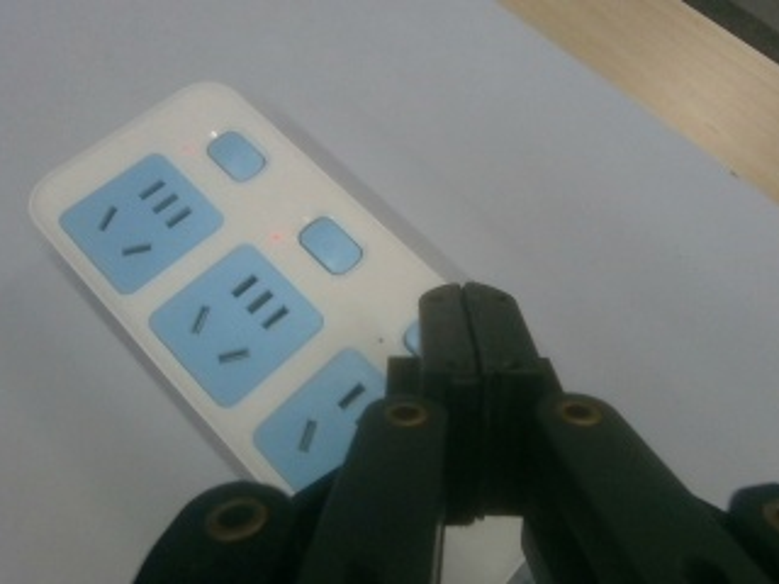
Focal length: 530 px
Query: Tell me the distance from the camera to the small square blue button located at <332, 246>. [millimeters] Answer in JSON.
Result: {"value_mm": 150}
Query: Do you know how wide the small square blue button located at <332, 246> is (millimeters)? Answer in JSON.
Result: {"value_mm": 11}
Query: how long is the thing, the small square blue button located at <332, 246>
[millimeters] Answer in JSON.
Result: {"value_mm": 18}
Query: What's the camera's distance to the power strip located at <203, 285> (millimeters)? Answer in JSON.
Result: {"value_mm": 143}
